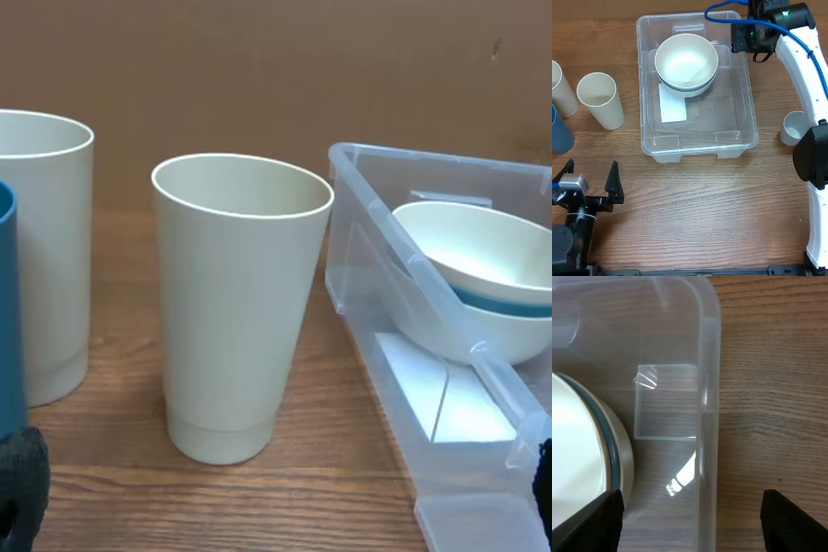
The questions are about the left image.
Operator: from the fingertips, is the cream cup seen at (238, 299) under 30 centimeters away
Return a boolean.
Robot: true
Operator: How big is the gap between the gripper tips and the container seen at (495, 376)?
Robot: Approximately 13.1 centimeters.
